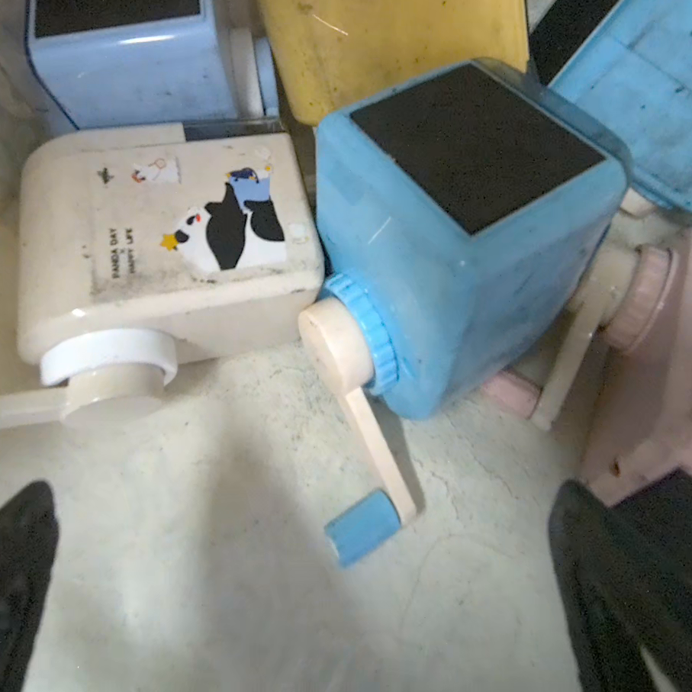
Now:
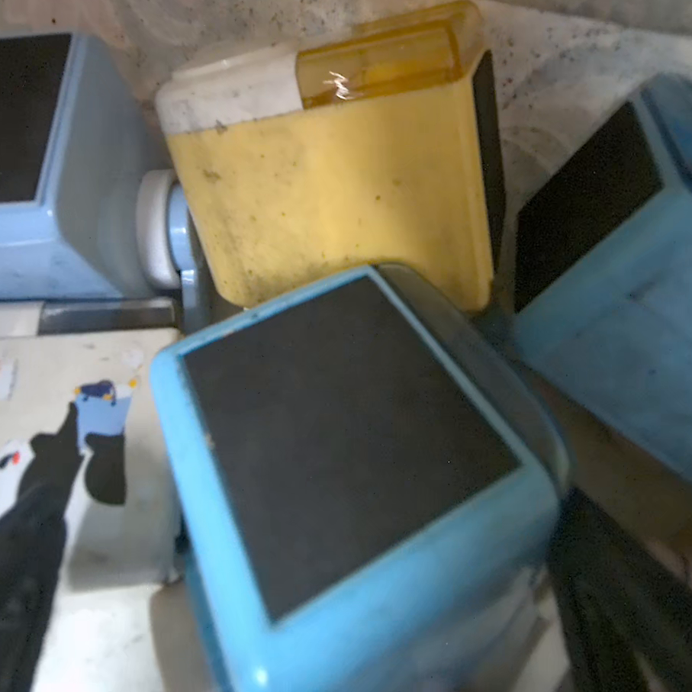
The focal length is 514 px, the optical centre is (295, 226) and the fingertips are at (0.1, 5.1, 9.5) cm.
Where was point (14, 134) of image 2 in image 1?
out of view
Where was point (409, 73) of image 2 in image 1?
out of view
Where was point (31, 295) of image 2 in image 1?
[169, 118]
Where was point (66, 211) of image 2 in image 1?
[217, 27]
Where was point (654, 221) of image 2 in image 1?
out of view
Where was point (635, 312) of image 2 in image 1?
[632, 60]
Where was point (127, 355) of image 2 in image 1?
[258, 151]
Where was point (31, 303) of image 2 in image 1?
[172, 122]
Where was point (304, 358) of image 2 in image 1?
[442, 109]
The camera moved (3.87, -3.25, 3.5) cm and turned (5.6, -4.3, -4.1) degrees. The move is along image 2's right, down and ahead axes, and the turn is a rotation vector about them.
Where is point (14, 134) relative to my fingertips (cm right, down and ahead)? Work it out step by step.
In image 1: out of view, so can't triangulate
Depth by eye ~ 10.5 cm
Right of the camera ~ -5.8 cm
Down from the camera ~ -1.7 cm
Offset = (right, down, depth) - fingertips = (-5.8, -1.7, 10.5) - (0.1, 5.1, 9.5) = (-5.9, -6.8, 1.0) cm
Between the fingers? no
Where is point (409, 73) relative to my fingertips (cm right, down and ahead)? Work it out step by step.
In image 1: out of view, so can't triangulate
Depth by eye ~ 9.5 cm
Right of the camera ~ 2.1 cm
Down from the camera ~ -2.6 cm
Offset = (right, down, depth) - fingertips = (2.1, -2.6, 9.5) - (0.1, 5.1, 9.5) = (2.0, -7.7, 0.0) cm
Between the fingers? no
